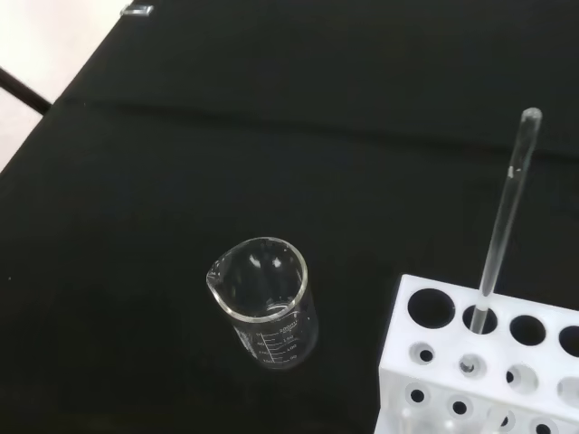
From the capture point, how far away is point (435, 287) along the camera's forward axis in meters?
0.372

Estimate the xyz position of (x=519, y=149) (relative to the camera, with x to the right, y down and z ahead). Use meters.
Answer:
(0.103, -0.031, 0.251)

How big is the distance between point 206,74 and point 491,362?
489 mm

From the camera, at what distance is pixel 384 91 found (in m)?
0.618

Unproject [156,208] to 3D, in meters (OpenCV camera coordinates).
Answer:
(-0.138, -0.010, 0.565)

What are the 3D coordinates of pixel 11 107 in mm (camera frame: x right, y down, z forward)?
(-380, -150, 754)

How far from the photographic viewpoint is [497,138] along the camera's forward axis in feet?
1.819

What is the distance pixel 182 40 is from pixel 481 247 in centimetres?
47.4

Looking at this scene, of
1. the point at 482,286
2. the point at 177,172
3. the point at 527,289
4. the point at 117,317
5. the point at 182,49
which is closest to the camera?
the point at 482,286

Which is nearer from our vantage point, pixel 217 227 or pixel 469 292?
pixel 469 292

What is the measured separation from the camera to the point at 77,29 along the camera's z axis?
78.1 cm

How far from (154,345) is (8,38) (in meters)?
0.519

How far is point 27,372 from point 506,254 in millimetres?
421

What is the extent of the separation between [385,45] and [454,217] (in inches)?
10.33

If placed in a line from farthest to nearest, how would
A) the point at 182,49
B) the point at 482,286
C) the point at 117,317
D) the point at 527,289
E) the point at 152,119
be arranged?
the point at 182,49, the point at 152,119, the point at 117,317, the point at 527,289, the point at 482,286

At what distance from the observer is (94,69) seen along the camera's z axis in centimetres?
72.1

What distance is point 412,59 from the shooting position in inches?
25.33

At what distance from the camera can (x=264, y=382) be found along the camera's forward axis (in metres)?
0.440

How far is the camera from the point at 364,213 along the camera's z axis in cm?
52.3

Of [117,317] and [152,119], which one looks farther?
[152,119]

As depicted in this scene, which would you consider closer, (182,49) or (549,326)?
(549,326)

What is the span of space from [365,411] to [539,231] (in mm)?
221

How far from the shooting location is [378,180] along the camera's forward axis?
1.788ft
